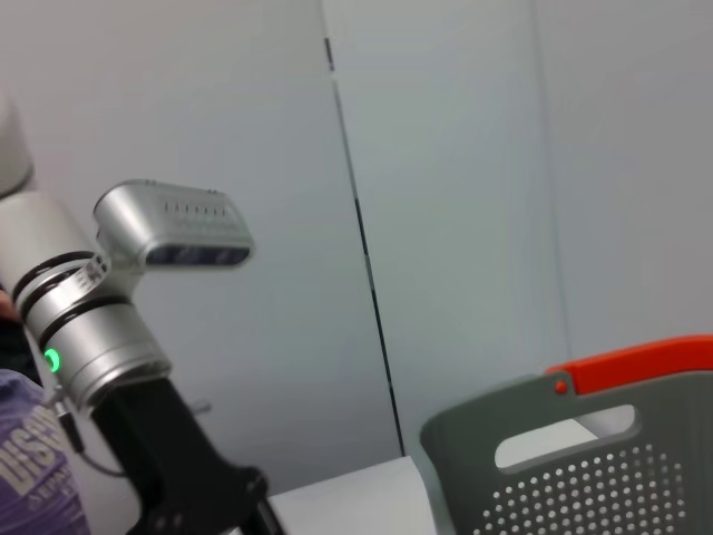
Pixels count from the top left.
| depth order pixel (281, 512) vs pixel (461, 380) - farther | pixel (461, 380) |
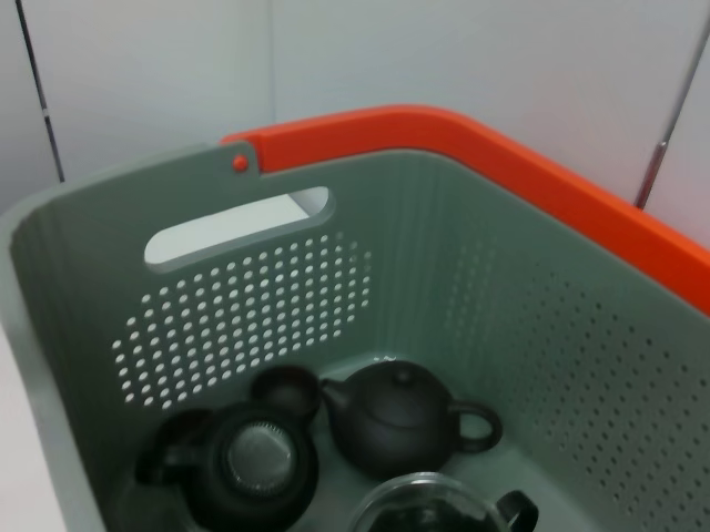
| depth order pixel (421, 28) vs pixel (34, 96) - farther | pixel (34, 96) |
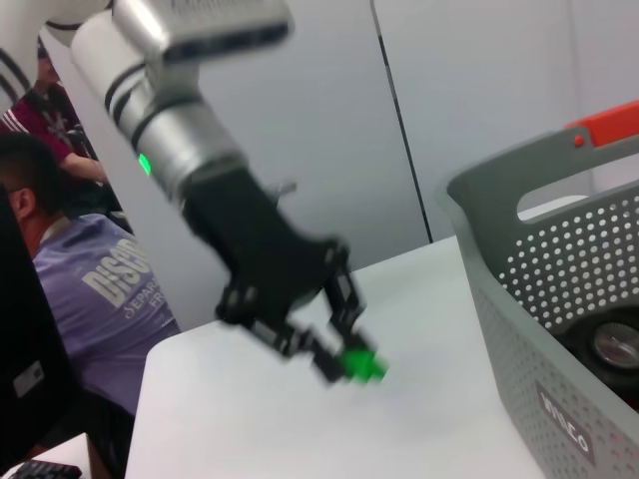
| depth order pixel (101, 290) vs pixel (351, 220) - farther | pixel (101, 290) |
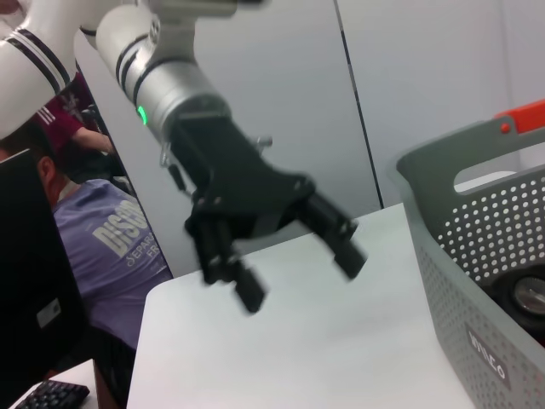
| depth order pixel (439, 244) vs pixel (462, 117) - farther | pixel (462, 117) |
